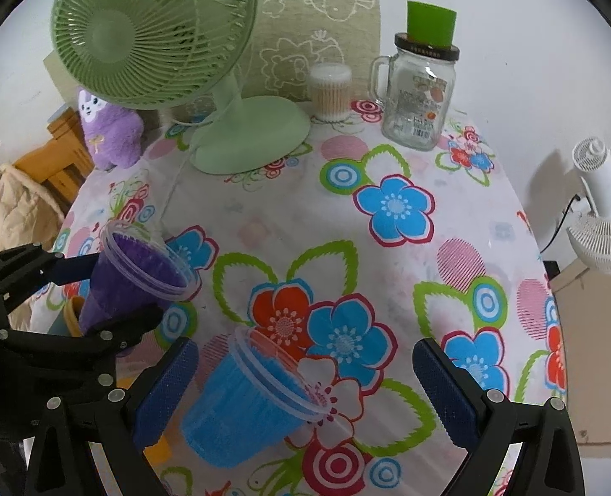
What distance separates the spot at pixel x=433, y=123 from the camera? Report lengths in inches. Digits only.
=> 9.7
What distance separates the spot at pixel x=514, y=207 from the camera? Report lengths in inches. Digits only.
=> 9.3
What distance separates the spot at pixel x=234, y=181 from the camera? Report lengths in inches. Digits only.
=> 11.4
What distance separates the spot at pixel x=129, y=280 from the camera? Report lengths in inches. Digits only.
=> 5.0
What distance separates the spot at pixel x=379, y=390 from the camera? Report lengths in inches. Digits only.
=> 6.5
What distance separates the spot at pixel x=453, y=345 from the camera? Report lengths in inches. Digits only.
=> 6.8
